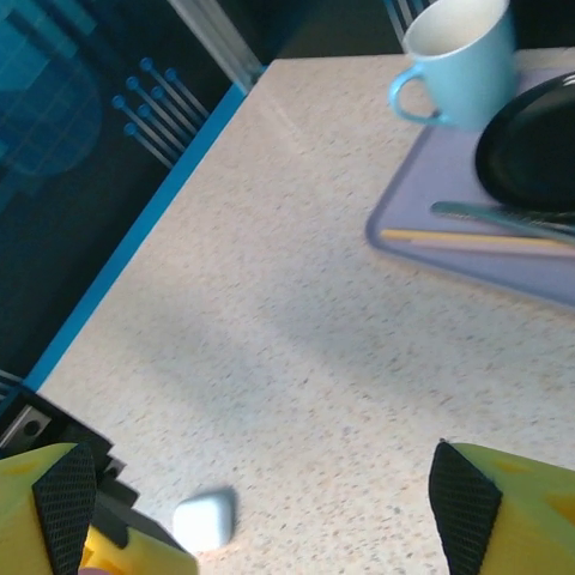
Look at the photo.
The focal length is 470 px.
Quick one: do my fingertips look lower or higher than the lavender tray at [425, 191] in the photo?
lower

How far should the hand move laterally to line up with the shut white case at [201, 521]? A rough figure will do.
2in left

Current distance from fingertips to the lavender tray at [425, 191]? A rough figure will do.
17in

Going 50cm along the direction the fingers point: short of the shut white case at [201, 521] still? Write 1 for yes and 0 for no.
0

